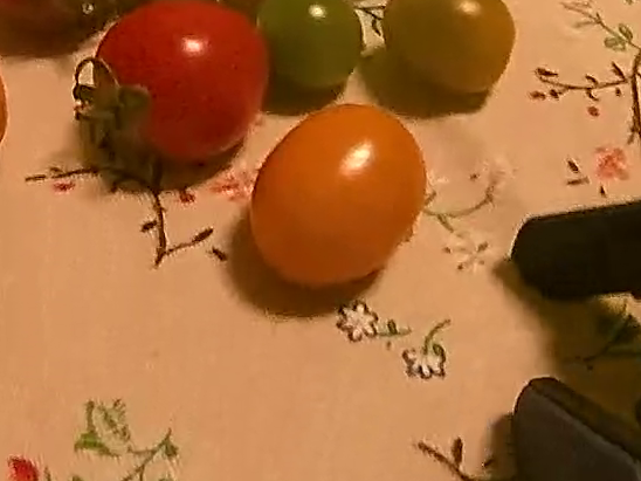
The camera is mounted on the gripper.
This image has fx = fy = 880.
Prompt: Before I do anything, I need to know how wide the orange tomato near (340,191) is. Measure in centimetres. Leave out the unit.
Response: 3.8

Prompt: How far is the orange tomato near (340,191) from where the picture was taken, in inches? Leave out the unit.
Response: 6.2

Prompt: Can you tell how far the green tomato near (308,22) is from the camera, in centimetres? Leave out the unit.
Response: 19.7

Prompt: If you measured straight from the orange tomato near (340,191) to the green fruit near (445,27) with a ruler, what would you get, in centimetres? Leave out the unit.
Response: 5.9

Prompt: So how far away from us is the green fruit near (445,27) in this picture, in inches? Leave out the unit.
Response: 7.6

